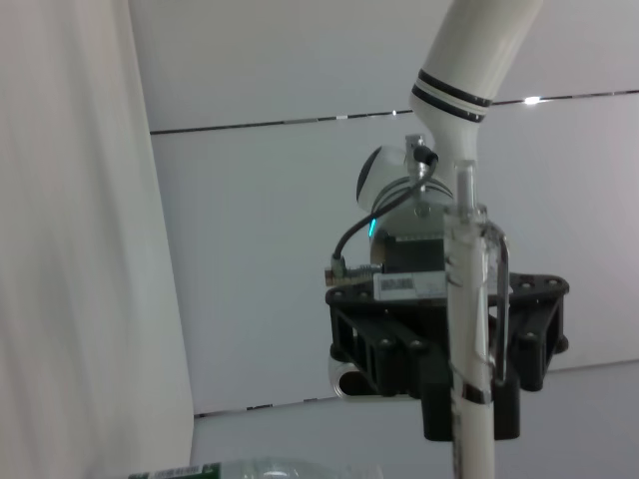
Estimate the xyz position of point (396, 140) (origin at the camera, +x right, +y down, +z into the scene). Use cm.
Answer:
(9.4, -13.4, 80.7)

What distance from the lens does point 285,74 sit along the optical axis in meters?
0.757

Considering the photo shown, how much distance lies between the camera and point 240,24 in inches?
28.33

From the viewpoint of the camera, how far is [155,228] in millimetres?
703

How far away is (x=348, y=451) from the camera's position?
794 mm

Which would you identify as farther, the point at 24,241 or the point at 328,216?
the point at 328,216

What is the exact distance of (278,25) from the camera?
730 millimetres

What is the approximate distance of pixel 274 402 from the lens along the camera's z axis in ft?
2.938

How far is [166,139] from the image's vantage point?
2.544 feet

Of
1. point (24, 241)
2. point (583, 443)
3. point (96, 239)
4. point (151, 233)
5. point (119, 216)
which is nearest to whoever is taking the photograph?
point (24, 241)

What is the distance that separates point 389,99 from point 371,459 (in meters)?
0.464

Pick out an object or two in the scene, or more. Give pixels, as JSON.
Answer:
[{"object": "green-edged bottle label", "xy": [180, 471]}, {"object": "pen", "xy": [469, 329]}]

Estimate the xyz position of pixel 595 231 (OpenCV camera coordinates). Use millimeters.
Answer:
(387, -14, 879)

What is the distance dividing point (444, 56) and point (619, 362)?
2.502 feet

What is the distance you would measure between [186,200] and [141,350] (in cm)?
28.0

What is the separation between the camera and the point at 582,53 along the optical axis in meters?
0.812

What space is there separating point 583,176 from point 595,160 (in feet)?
0.087

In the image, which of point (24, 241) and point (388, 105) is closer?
point (24, 241)
